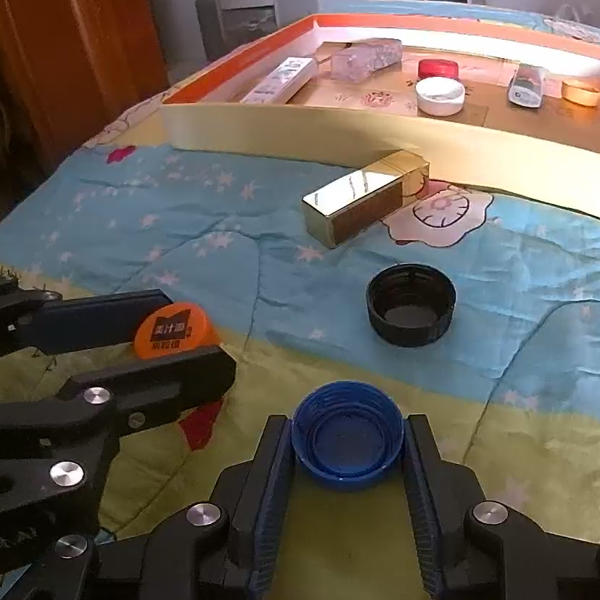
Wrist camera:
[request] Teleop here, how wide is the black cap near <411, 304> so I can set the jaws, in m? Leave out the unit.
[reply] 0.030
[request] If you stretched a string from the shallow tray near <433, 142> straight to the gold box near <366, 196>, how long would it be, in m? Leave out the unit.
[reply] 0.046
[request] Give me the depth of the shallow tray. In m, please. Leave out the unit.
[reply] 0.197
[request] Distance from the white cap near <438, 96> to the blue cap near <347, 444>, in m? Leave out the unit.
[reply] 0.216
[request] Work out which of the white cap near <438, 96> and the blue cap near <347, 444> is closer to the camera.
[reply] blue cap
